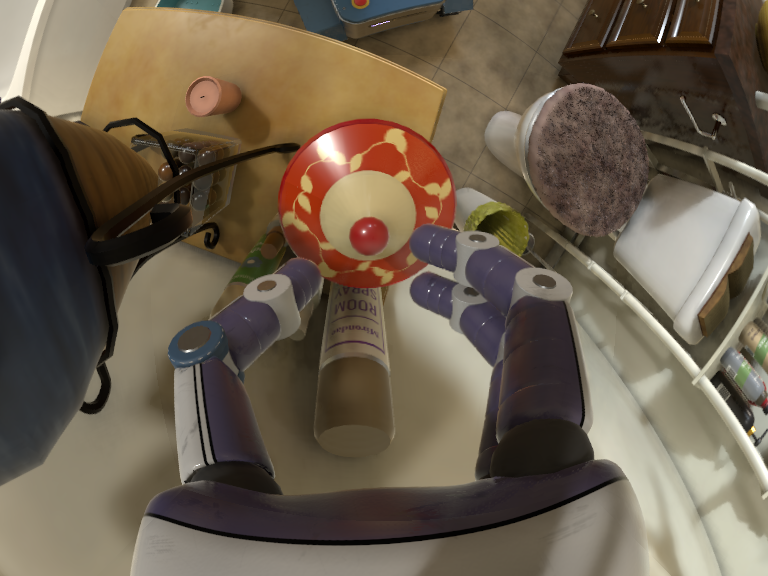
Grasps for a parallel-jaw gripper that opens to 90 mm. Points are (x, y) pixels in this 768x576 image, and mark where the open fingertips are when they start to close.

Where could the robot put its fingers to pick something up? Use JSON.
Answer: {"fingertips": [[210, 125], [221, 69]]}

